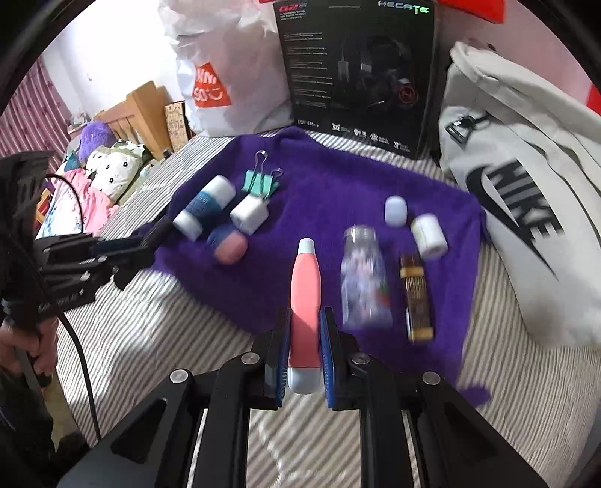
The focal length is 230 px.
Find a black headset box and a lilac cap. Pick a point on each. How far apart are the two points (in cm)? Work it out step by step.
Black headset box: at (361, 71), depth ~ 21.7 cm
Lilac cap: at (395, 210), depth ~ 21.3 cm
Offset across the image ~ 18.8 cm
Depth offset = 21.7 - 21.3 = 0.4 cm
Distance = sqrt(offset across the image**2 + depth offset**2) = sqrt(18.8**2 + 0.4**2) = 18.8 cm
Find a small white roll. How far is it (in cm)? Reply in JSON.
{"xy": [429, 237], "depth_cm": 18.4}
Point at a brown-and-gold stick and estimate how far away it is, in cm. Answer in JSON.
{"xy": [416, 297], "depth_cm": 17.5}
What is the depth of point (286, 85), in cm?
30.0
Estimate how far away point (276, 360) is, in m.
0.075
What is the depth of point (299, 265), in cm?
13.0
